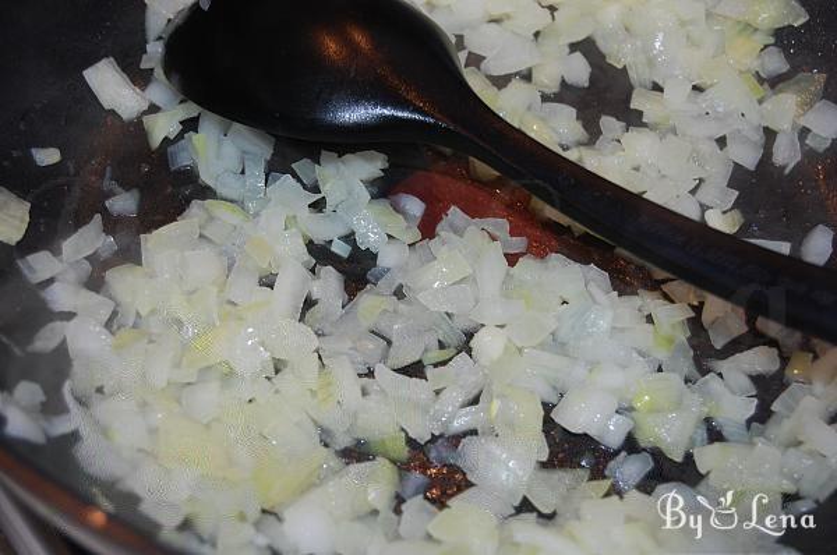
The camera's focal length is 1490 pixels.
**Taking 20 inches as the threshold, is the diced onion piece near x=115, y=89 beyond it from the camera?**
no

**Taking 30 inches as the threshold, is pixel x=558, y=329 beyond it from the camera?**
no

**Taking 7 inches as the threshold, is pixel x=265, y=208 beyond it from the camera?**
yes

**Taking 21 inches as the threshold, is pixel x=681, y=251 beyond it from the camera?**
no

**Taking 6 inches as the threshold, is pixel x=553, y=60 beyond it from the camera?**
yes

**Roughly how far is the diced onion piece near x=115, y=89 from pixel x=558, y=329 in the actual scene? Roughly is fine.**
That's roughly 10 centimeters.

